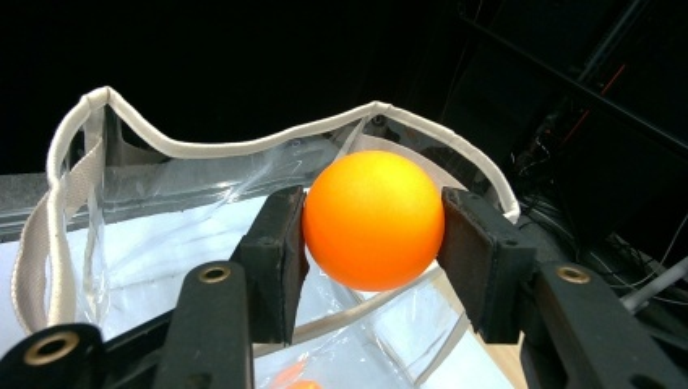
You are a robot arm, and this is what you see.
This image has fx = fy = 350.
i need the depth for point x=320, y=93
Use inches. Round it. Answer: about 48 in
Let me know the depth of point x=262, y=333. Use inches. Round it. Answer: about 3 in
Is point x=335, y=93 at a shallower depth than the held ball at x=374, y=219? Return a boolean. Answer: false
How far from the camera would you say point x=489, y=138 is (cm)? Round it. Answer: about 148 cm
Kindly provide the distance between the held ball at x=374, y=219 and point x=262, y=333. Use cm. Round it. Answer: about 3 cm
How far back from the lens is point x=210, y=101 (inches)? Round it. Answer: about 42 in
